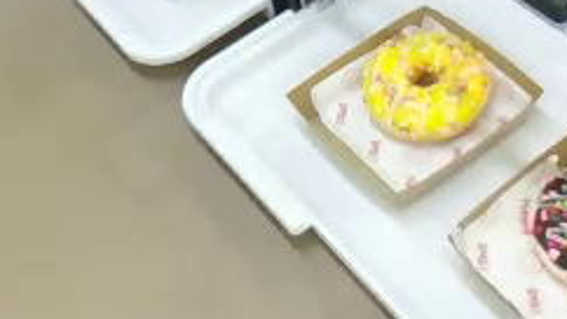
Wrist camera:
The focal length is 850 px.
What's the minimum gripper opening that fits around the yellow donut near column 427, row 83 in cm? About 9.3 cm, judging by the image.
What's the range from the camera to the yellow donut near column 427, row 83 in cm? Around 60.4 cm.
